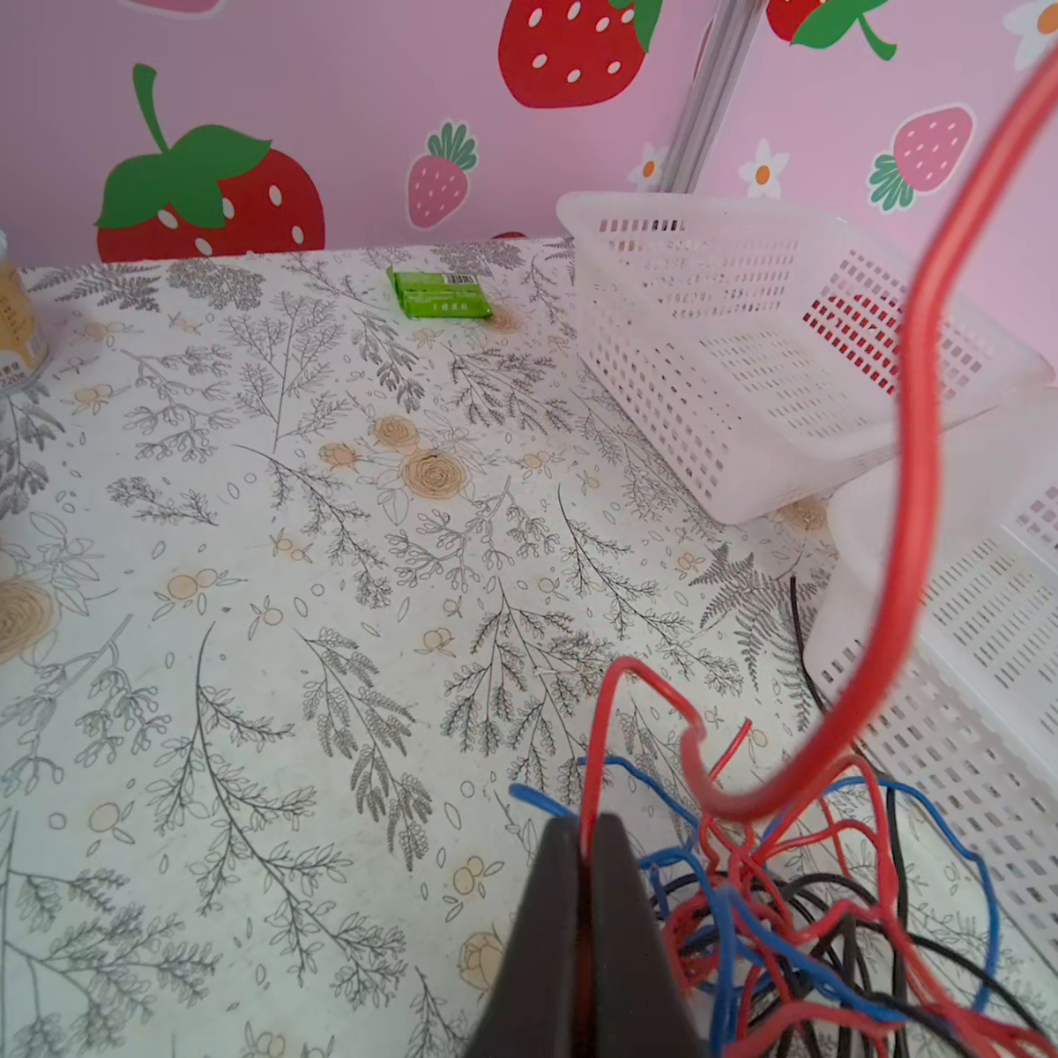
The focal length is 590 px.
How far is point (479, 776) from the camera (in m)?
0.256
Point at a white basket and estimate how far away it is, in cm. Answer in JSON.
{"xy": [739, 302], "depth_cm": 57.7}
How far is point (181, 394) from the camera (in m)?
0.345
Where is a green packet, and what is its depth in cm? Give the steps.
Pixel: (428, 292)
Opposite edges: (396, 293), (486, 298)
Apparent span = √((486 − 396)² + (298 − 293)²) = 90 px
Physical span ≈ 6.8 cm
Distance from the camera = focal length × physical span ÷ apparent span = 590 × 6.8 ÷ 90 = 44.6 cm
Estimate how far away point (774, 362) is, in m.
0.561
